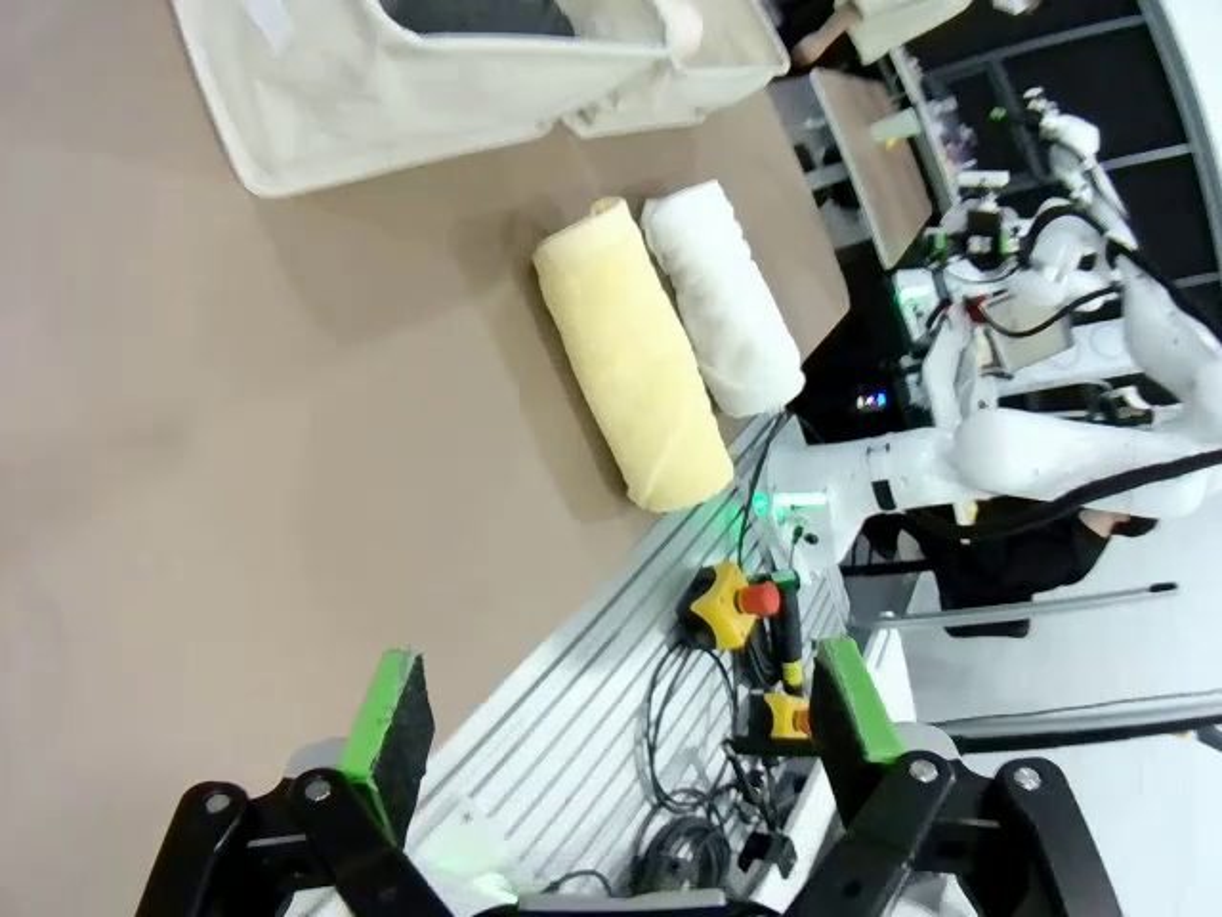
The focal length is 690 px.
What's the minimum gripper opening that fits around the yellow towel at [608, 304]? Approx. 78 millimeters.
how long is the thing, the yellow towel at [608, 304] Approx. 208 millimeters.
Please tell me the depth of the yellow towel at [608, 304] as seen from the camera. Approx. 448 millimeters.
